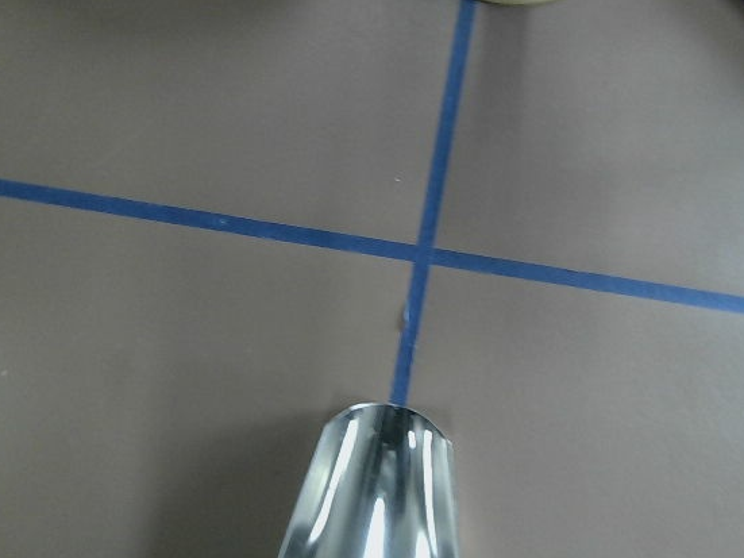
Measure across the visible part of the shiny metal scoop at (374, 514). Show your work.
Real size ≈ 8.8 cm
Opposite edges: (293, 514), (455, 514)
Apparent size = 455 - 293 = 162 px
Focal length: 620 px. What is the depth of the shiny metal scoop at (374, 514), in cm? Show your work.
Depth = focal length * real size / apparent size = 620 * 8.8 / 162 = 33.7 cm
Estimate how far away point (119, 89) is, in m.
0.366
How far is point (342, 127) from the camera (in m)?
0.370
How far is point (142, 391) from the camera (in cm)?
35.8
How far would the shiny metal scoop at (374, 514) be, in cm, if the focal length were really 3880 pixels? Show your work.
Depth = focal length * real size / apparent size = 3880 * 8.8 / 162 = 210.8 cm
